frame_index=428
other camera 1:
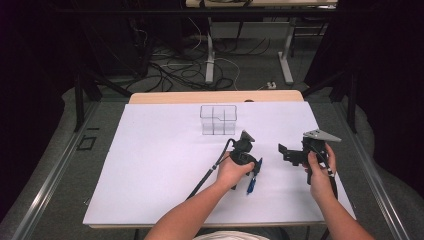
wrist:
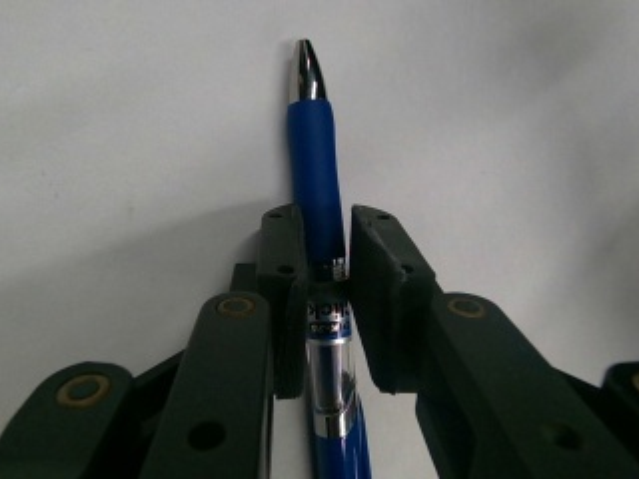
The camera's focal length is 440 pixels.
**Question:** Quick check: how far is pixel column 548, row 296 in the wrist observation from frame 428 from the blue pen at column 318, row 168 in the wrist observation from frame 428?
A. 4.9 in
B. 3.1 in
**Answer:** A

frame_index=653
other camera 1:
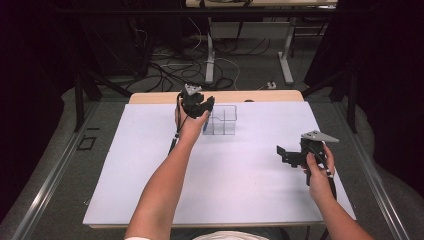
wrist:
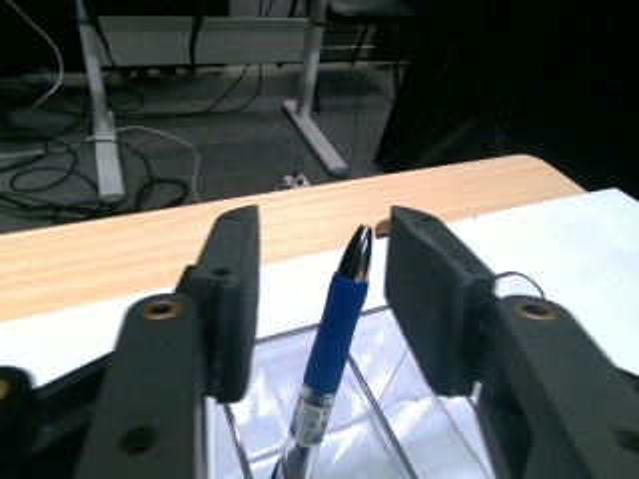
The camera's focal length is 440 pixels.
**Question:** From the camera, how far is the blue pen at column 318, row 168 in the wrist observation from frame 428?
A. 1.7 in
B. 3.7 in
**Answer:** B

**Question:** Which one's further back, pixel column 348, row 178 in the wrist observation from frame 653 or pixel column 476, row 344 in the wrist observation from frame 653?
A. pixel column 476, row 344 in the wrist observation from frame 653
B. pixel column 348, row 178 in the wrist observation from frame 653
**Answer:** B

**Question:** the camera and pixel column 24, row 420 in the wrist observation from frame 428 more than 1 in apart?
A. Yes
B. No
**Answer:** A

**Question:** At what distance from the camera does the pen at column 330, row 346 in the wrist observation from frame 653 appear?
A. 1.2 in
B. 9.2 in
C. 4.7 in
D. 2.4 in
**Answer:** C

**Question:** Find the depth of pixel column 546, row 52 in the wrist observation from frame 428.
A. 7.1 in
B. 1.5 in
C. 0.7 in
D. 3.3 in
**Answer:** A

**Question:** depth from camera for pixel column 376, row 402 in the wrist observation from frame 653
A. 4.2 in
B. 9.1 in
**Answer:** B

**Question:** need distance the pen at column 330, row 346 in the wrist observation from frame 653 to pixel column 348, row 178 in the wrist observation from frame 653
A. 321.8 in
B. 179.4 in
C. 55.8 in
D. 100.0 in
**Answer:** C

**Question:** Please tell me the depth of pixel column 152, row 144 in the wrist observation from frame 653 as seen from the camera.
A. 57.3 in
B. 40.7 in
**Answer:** A

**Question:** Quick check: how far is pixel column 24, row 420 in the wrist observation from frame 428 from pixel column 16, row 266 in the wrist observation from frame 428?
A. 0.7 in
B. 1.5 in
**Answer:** B

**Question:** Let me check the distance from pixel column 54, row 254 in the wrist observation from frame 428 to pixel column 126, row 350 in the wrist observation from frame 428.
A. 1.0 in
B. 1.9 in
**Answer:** A

